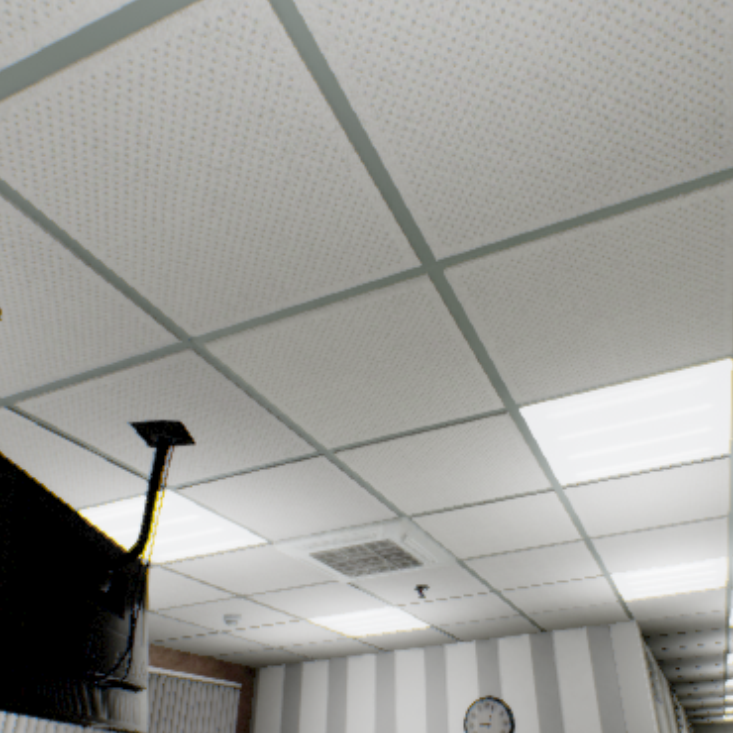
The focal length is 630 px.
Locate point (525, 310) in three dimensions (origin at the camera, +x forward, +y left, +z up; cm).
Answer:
(235, -60, 20)

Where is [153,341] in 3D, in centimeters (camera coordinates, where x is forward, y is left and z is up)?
(257, 80, 8)

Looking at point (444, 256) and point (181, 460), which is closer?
point (444, 256)

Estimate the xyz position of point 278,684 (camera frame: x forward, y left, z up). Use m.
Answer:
(8.11, 1.14, -4.20)

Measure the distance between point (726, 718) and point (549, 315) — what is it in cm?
2135

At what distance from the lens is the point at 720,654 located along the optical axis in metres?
8.31

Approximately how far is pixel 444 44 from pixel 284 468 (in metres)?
2.36

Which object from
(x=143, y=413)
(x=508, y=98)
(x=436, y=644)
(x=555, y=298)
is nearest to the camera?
(x=508, y=98)

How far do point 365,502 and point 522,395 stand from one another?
141cm

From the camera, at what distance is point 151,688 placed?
6716mm

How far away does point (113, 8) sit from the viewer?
1592mm

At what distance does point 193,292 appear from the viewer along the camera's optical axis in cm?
234

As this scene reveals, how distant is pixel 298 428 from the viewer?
3.13m

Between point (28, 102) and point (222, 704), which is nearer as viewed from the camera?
point (28, 102)

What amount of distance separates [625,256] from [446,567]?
340 cm

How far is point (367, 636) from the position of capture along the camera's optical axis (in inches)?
272

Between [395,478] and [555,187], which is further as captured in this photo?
[395,478]

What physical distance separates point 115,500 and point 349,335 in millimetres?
2127

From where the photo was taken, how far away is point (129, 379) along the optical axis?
9.15 ft

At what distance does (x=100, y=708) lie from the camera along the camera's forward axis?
2680 mm

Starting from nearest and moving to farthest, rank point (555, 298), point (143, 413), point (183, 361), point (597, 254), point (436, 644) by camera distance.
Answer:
point (597, 254), point (555, 298), point (183, 361), point (143, 413), point (436, 644)

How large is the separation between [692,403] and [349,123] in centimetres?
206

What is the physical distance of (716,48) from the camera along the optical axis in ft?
5.10
